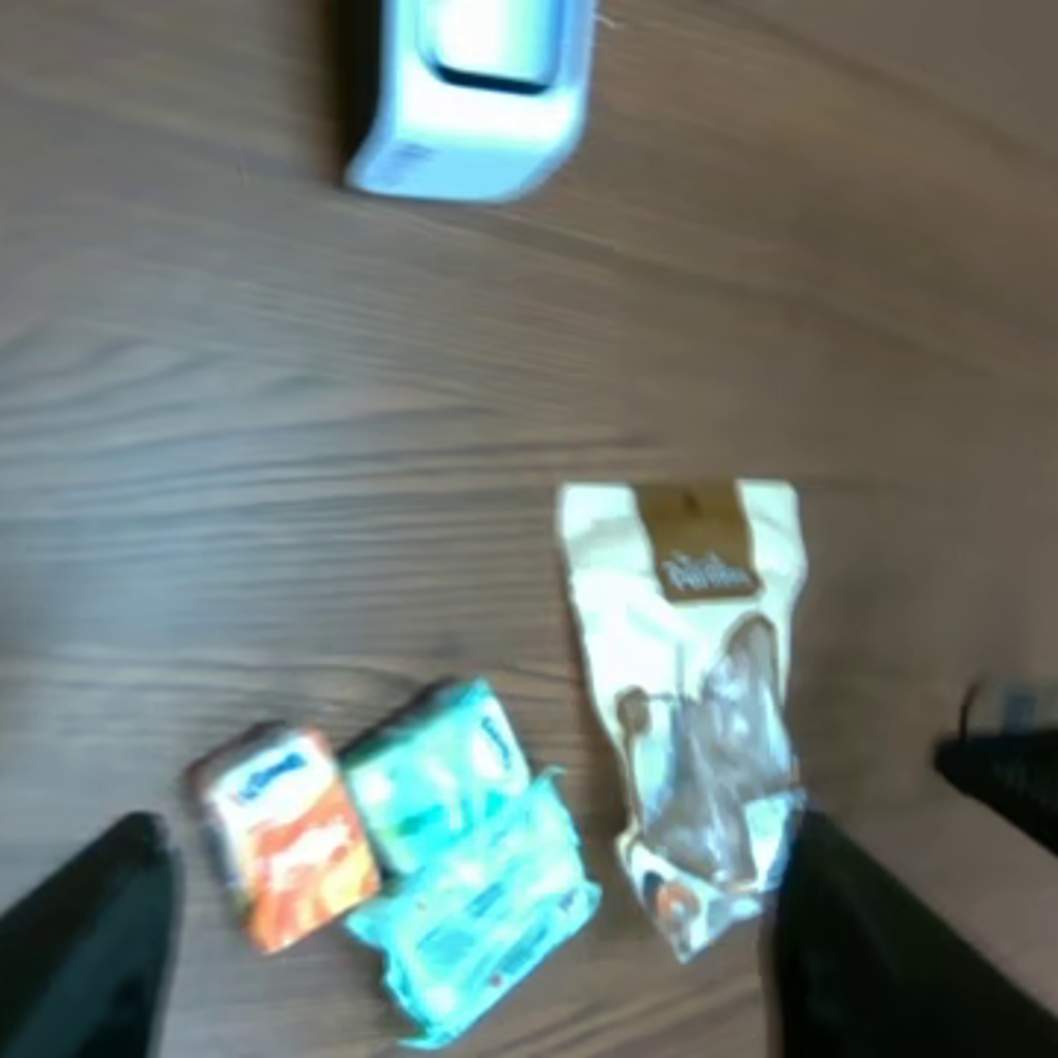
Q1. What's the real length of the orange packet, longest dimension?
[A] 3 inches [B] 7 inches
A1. A

